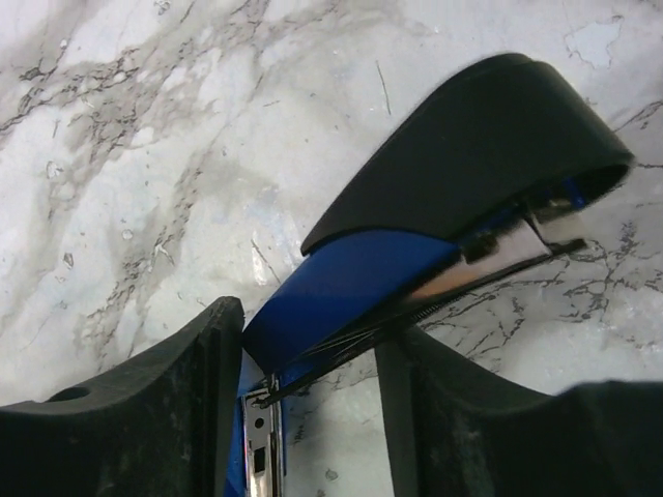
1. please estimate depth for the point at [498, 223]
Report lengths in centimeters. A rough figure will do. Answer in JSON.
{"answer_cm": 10}
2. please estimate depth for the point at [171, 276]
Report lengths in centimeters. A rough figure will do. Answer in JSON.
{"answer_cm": 21}
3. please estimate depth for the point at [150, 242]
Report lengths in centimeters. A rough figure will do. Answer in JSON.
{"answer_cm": 21}
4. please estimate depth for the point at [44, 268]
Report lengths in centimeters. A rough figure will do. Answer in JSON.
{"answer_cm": 23}
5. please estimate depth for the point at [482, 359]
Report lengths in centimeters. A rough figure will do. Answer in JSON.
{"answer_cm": 17}
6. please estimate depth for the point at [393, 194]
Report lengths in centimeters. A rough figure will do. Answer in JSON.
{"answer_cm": 11}
